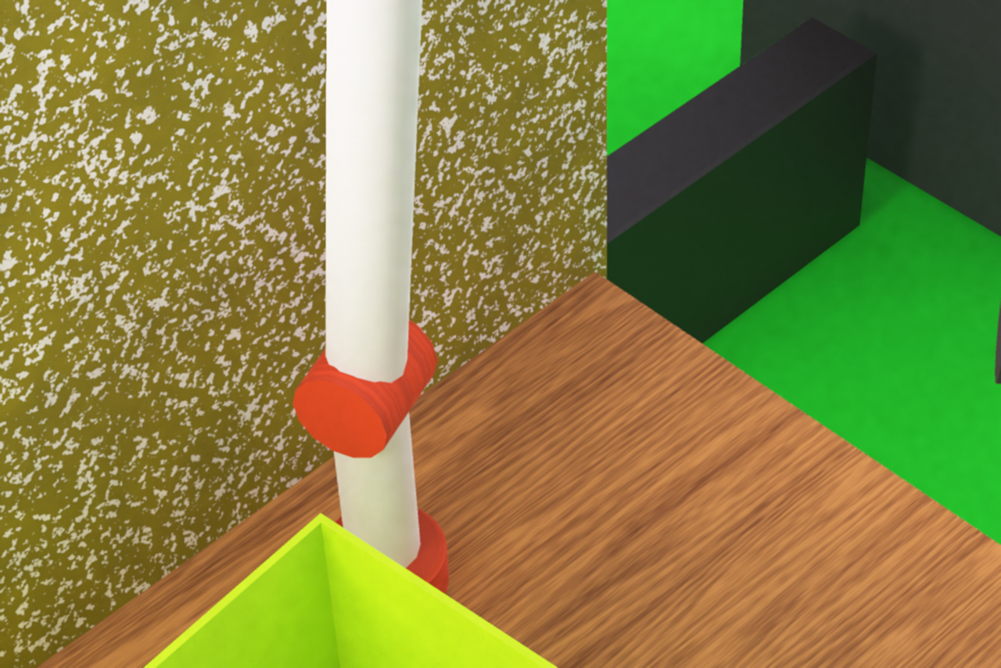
1. distance from camera to the spot at (823, 317) (centimeters)? Write numbers in words.
Two hundred sixty-four centimetres.
2. What depth does the camera see the spot at (327, 344) at (centimeters)? Write numbers in words.
One hundred twenty-seven centimetres.
3. How far away from the viewer does the spot at (513, 130) sit (centimeters)? Write numbers in words.
One hundred forty-five centimetres.
4. What depth does the camera see the spot at (392, 342) at (centimeters)? Write numbers in words.
One hundred twenty-five centimetres.
5. From this vantage point, how far off is the spot at (305, 577) (centimeters)? Write numbers in words.
One hundred twenty-five centimetres.
6. In the actual world, the spot at (399, 603) is how far from the spot at (513, 130) (centimeters)? Write numbers in words.
Thirty-five centimetres.
